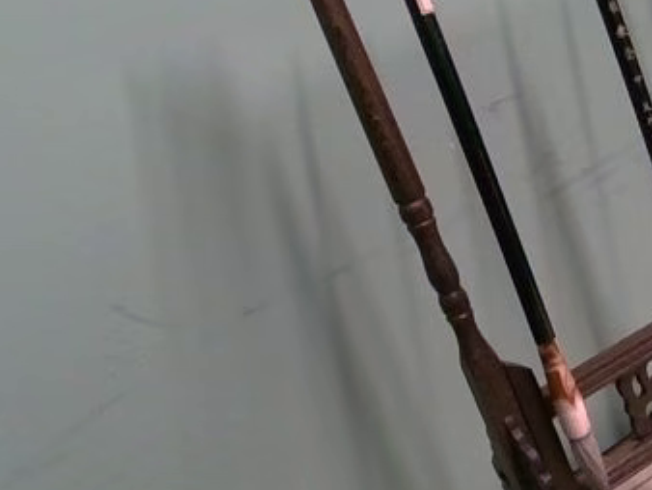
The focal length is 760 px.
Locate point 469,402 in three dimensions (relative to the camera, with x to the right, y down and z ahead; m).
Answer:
(0.077, 0.084, 0.398)

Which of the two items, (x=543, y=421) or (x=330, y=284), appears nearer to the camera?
(x=543, y=421)

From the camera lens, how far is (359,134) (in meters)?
0.374

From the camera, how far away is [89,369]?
0.356 metres

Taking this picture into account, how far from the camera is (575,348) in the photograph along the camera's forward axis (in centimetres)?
40.6

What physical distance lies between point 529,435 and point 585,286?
15.6cm

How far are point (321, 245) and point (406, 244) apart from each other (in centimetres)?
4.3

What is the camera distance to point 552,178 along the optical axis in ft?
1.311

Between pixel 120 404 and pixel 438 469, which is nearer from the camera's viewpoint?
pixel 120 404

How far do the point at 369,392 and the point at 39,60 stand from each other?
21.6cm

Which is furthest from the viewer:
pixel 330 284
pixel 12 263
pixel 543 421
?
pixel 330 284

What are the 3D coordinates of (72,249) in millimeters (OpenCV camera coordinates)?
(-111, 2, 350)

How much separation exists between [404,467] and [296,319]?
0.098m

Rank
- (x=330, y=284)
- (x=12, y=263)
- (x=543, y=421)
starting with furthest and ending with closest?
(x=330, y=284), (x=12, y=263), (x=543, y=421)

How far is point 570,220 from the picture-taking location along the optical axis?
0.404 metres

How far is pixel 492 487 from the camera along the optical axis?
404 mm

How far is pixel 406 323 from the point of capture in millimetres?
387

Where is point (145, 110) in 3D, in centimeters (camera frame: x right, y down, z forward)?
(-8.0, -6.0, 35.3)

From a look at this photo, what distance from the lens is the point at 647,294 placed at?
0.415 m

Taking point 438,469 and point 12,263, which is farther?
point 438,469

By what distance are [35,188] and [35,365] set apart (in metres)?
0.078

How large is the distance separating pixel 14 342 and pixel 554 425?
0.233m

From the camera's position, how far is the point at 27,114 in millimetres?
342
